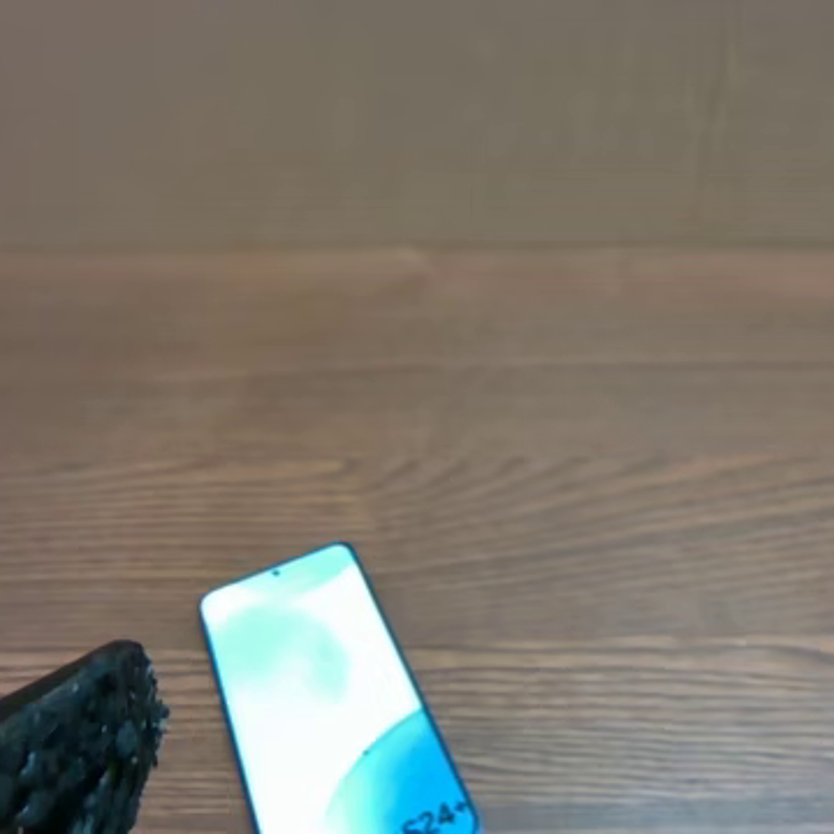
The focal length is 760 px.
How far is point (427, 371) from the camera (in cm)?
49.4
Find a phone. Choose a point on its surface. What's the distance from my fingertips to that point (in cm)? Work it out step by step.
Where the fingertips would meet: at (517, 684), depth ≈ 9.5 cm
Phone: at (341, 749), depth ≈ 29.8 cm
Forward = object depth - fingertip depth = 29.8 - 9.5 = 20.3 cm
Right of the fingertips ≈ -7.2 cm
Down from the fingertips ≈ 9.8 cm
Straight-line distance = sqrt(forward^2 + right^2 + down^2) = sqrt(20.3^2 + (-7.2)^2 + 9.8^2) = 23.7 cm
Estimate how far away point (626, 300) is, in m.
0.559
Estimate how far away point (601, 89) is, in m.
0.545
